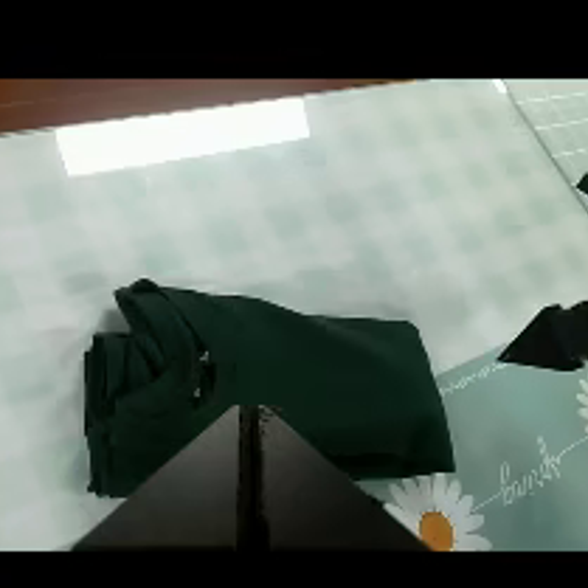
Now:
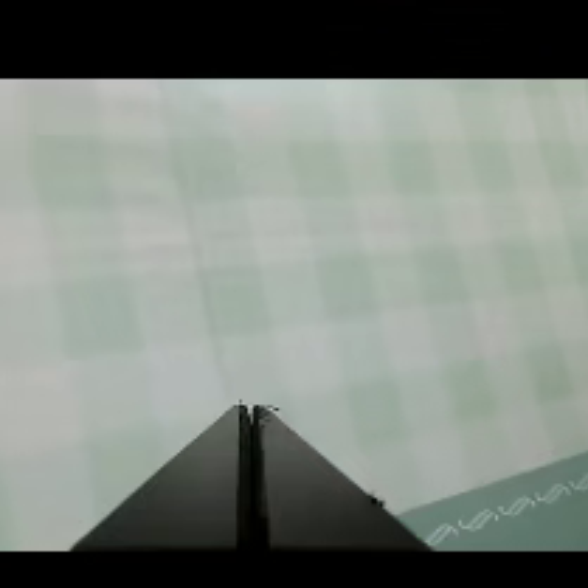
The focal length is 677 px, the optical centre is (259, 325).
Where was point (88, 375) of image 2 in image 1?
[28, 418]
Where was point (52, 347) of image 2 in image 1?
[2, 406]
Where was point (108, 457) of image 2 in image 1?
[50, 465]
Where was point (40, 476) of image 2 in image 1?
[9, 484]
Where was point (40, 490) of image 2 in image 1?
[11, 492]
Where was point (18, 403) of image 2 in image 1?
out of view
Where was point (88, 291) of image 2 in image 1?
[19, 368]
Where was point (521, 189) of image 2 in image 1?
[314, 235]
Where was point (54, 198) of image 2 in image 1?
out of view
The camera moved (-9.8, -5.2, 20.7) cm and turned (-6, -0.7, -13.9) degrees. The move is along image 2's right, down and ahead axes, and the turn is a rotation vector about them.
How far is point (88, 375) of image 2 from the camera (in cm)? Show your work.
Same point in image 1: (28, 418)
Lens distortion: small
Without the rotation = (28, 418) rotated by (6, 0.7, 13.9) degrees = (31, 290)
Disparity in y = 290 - 375 = -85 px
Pixels from centre = 290 - 325 = -35 px
Depth = (focal length * move down - pixels from centre * move ahead) / disparity = (677 * (-5.2) - (-35) * 20.7) / (-85) = (-3520.4 - (-724.5)) / (-85) = -2795.9 / (-85) = 32.9 cm
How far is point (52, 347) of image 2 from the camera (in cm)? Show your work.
Same point in image 1: (2, 406)
Lens distortion: small
Without the rotation = (2, 406) rotated by (6, 0.7, 13.9) degrees = (9, 273)
Disparity in y = 273 - 347 = -74 px
Pixels from centre = 273 - 325 = -52 px
Depth = (focal length * move down - pixels from centre * move ahead) / disparity = (677 * (-5.2) - (-52) * 20.7) / (-74) = (-3520.4 - (-1076.4)) / (-74) = -2444 / (-74) = 33.0 cm
